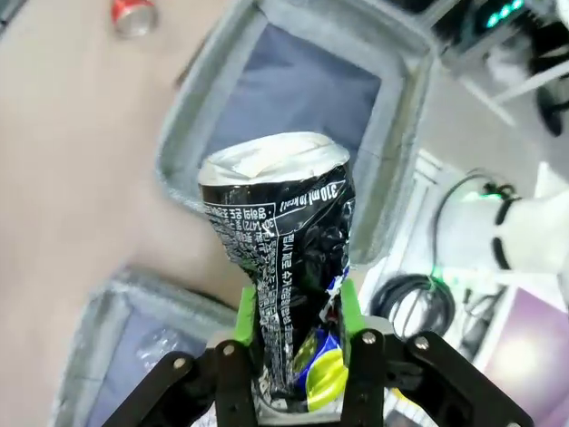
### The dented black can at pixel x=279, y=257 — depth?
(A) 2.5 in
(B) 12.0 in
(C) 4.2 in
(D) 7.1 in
(C)

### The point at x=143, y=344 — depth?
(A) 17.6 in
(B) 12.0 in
(B)

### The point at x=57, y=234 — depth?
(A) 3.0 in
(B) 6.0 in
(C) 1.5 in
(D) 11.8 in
(D)

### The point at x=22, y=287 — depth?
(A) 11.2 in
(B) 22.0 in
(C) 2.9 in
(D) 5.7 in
(A)

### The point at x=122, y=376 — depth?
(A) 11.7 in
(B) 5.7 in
(A)

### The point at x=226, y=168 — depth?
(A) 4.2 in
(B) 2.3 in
(A)

